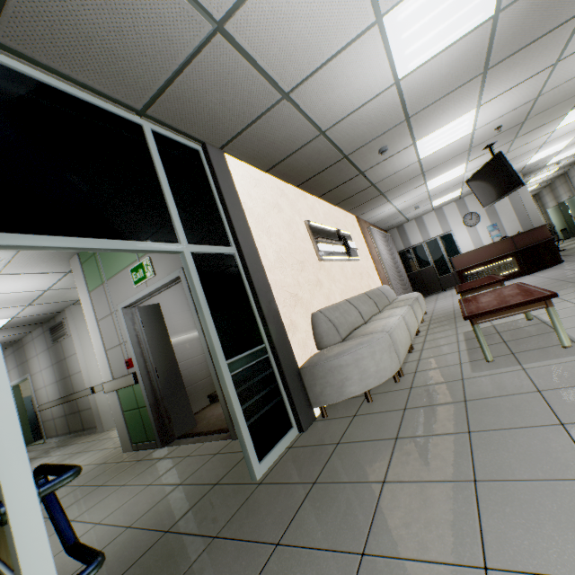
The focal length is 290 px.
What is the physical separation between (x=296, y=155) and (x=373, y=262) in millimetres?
5008

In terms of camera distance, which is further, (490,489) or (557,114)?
(557,114)

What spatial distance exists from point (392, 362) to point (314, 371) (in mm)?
918

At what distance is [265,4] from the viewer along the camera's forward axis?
205 cm

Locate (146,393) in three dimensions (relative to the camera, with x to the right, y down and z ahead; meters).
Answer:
(-2.03, 1.54, 4.16)

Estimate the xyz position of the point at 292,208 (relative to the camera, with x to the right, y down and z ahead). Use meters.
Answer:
(0.08, -1.29, 4.73)

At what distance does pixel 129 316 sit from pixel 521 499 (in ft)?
15.2

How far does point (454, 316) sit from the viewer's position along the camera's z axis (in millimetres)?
6008

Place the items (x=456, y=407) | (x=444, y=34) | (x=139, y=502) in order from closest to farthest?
1. (x=456, y=407)
2. (x=139, y=502)
3. (x=444, y=34)

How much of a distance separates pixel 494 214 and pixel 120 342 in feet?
42.6

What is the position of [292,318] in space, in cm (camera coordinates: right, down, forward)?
(6, 38, 353)

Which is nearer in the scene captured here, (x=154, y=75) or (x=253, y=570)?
(x=253, y=570)

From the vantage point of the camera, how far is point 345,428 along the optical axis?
2680mm

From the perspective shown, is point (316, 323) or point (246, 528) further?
point (316, 323)

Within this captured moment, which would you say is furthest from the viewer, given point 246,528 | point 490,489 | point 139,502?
point 139,502

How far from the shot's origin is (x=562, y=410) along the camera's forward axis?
1848 mm

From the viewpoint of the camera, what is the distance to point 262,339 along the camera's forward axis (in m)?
3.02

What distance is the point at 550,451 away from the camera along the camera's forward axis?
1.55 m

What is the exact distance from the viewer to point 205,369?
6.16 m

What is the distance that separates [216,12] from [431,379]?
12.2ft

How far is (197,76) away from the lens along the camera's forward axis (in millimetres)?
2410

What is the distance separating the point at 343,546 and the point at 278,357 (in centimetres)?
171

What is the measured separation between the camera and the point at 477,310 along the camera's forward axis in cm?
313
